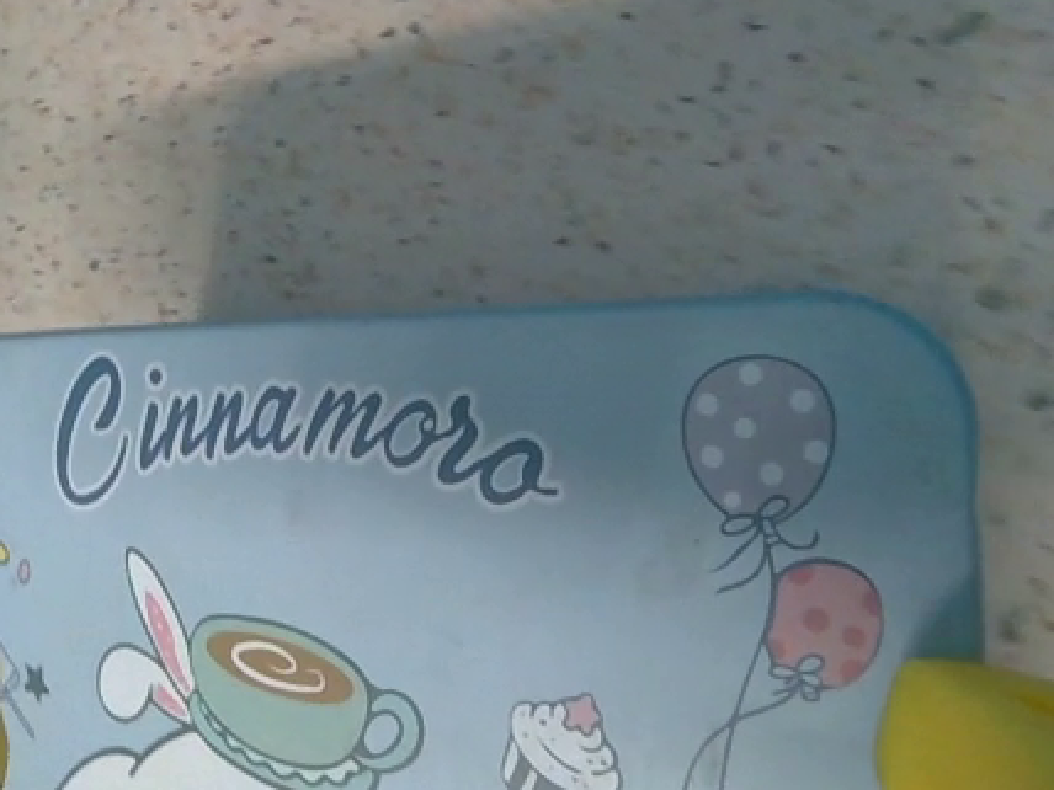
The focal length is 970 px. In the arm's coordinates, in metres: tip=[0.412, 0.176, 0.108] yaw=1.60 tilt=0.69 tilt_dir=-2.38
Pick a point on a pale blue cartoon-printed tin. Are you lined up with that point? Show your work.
Pale blue cartoon-printed tin: pixel (469, 618)
Where the gripper would land, going straight down: (535, 652)
Error right in the image: about -0.008 m
Error up in the image: about 0.003 m
Image right, in the arm's axes = (cos(yaw), sin(yaw)) = (cos(1.60), sin(1.60)) = (-0.029, 1.000)
Image up, in the arm's axes = (-sin(yaw), cos(yaw)) = (-1.000, -0.029)
Move = error right * image right + error up * image up = -0.008 * (-0.029, 1.000) + 0.003 * (-1.000, -0.029) = (-0.003, -0.008) m
New position = tip + move = (0.412, 0.176) + (-0.003, -0.008) = (0.409, 0.168) m
Distance to move = sqrt((-0.003)^2 + (-0.008)^2) = 0.009 m
Lined up (within 0.02 m)? 0.009 < 0.02, so yes
